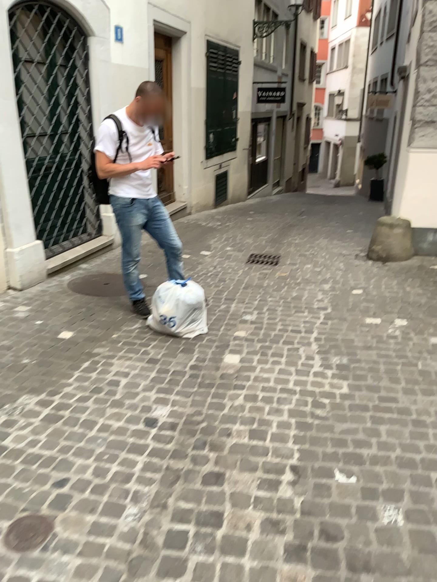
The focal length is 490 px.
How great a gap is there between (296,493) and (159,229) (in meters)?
2.30

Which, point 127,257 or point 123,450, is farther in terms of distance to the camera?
point 127,257

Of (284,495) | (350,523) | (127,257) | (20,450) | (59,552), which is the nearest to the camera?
(59,552)

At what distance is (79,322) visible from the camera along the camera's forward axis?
3.69m

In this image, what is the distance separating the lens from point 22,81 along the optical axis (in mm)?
4230

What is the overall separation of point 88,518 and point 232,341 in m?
1.75

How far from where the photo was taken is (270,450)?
2287 millimetres

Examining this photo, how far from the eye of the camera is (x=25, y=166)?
14.0 feet

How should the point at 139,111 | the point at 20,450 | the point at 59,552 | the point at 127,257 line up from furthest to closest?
the point at 127,257, the point at 139,111, the point at 20,450, the point at 59,552

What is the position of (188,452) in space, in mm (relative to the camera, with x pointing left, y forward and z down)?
(143, 2285, 766)

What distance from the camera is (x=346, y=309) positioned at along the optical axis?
4.01 metres

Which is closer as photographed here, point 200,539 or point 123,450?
point 200,539

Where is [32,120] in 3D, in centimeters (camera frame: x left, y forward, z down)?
(170, 441, -153)

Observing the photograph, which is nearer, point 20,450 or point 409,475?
point 409,475

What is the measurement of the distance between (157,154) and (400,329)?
2.17 metres

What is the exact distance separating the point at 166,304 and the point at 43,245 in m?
2.18

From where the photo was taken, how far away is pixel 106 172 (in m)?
3.47

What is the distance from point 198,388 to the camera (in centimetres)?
283

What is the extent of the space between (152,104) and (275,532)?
2735 millimetres

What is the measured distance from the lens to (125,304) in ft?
13.4

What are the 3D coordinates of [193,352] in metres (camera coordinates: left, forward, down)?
(0.18, 3.29, 0.43)

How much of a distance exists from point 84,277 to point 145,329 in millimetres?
1350

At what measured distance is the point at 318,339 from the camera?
3.47 metres
